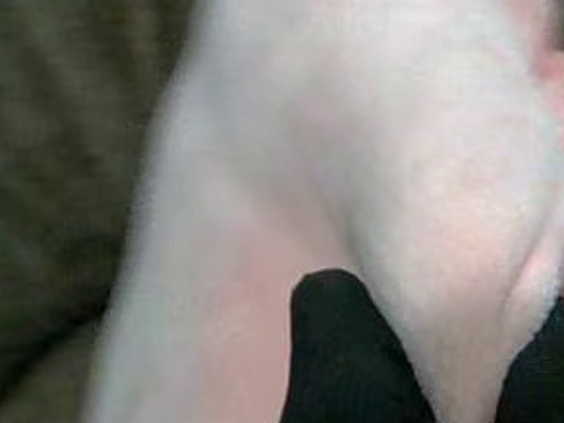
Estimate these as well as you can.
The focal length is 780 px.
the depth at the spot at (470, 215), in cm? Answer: The camera is 7.0 cm from the spot at (470, 215).
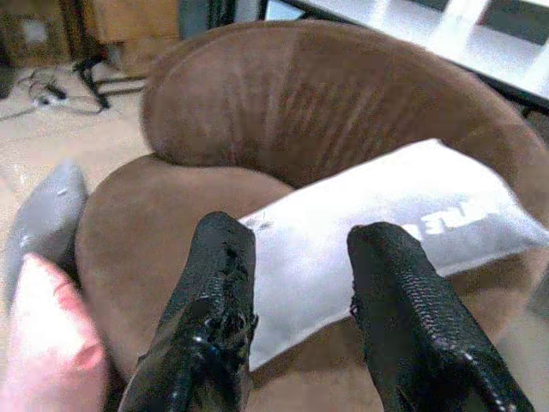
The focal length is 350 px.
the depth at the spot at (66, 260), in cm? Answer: The camera is 70.2 cm from the spot at (66, 260).
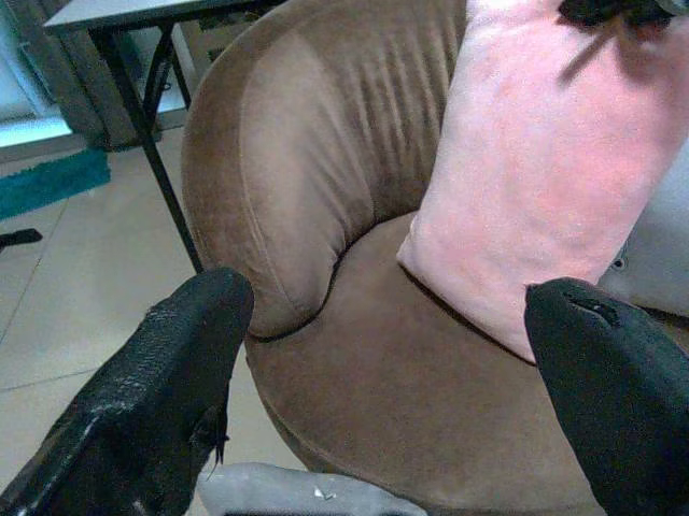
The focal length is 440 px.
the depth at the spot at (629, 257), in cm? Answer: The camera is 50.6 cm from the spot at (629, 257).
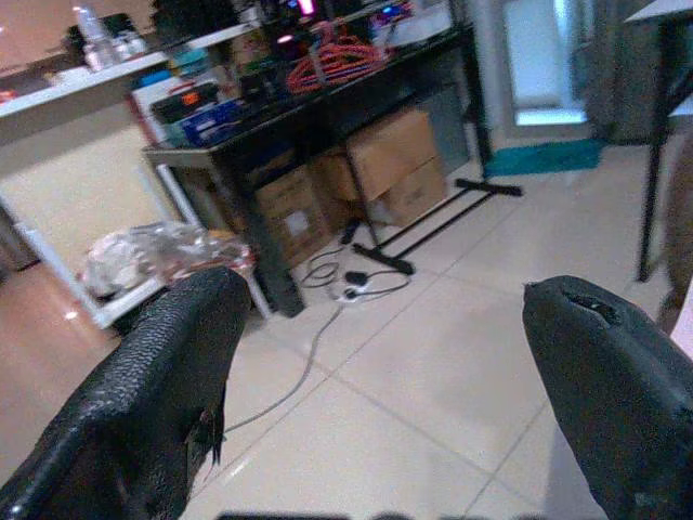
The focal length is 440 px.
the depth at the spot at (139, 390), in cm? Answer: The camera is 6.1 cm from the spot at (139, 390).
